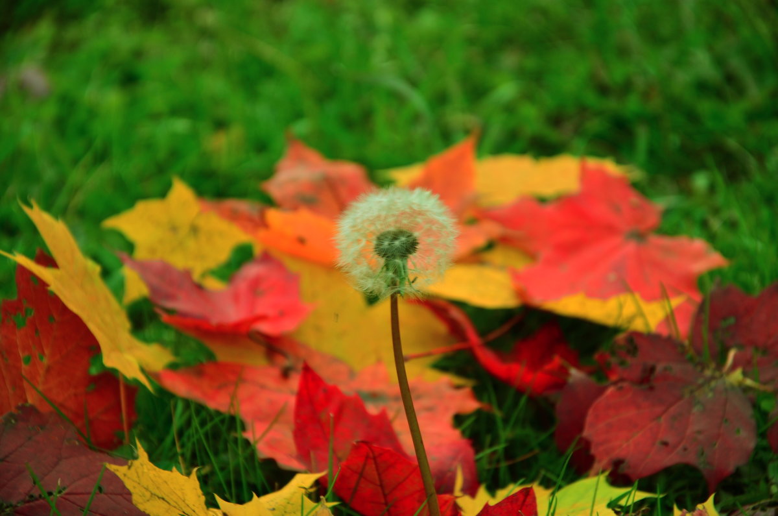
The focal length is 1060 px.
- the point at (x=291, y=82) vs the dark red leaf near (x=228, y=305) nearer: the dark red leaf near (x=228, y=305)
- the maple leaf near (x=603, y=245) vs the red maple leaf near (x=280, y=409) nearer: the red maple leaf
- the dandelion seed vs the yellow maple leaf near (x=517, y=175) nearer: the dandelion seed
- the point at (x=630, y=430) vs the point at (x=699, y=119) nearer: the point at (x=630, y=430)
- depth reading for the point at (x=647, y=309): 40.3 cm
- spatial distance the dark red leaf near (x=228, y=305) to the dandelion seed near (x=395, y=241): 12.5 cm
